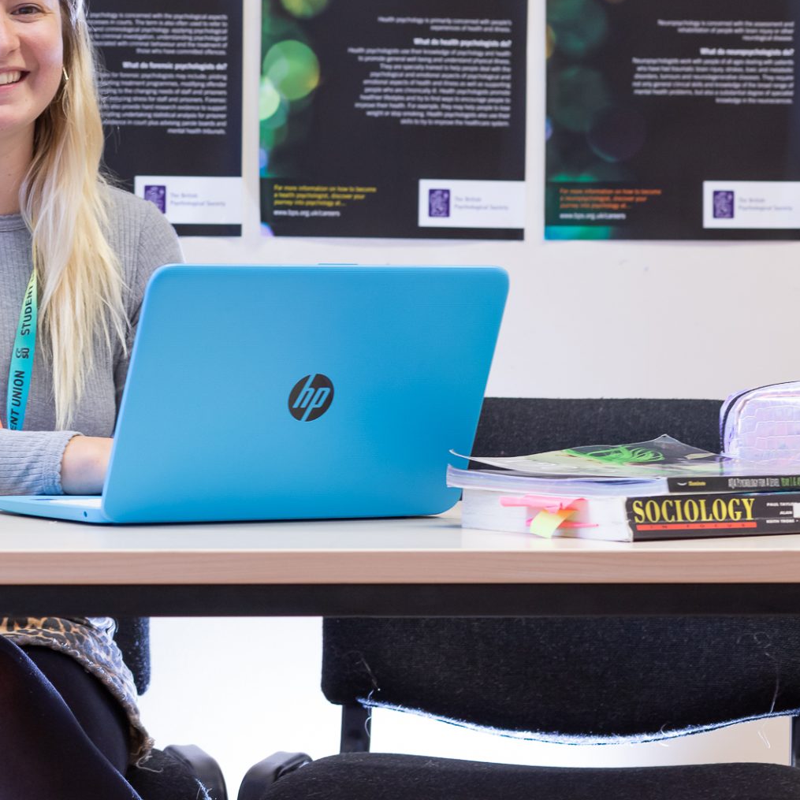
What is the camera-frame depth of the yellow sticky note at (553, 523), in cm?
227.1
